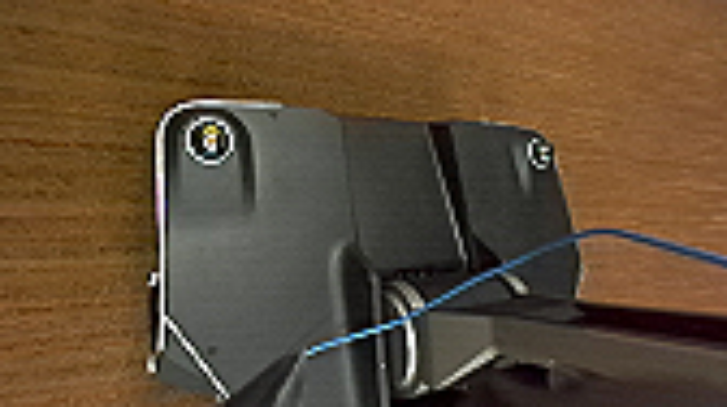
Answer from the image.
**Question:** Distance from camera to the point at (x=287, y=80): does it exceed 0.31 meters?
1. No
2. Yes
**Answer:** 2

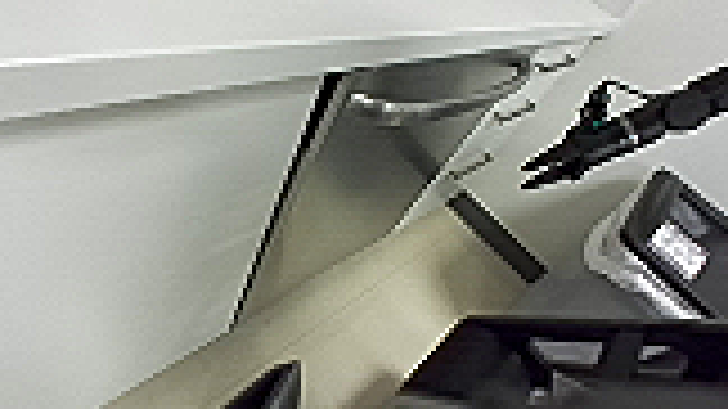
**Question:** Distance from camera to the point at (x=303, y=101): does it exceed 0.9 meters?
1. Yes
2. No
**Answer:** 2

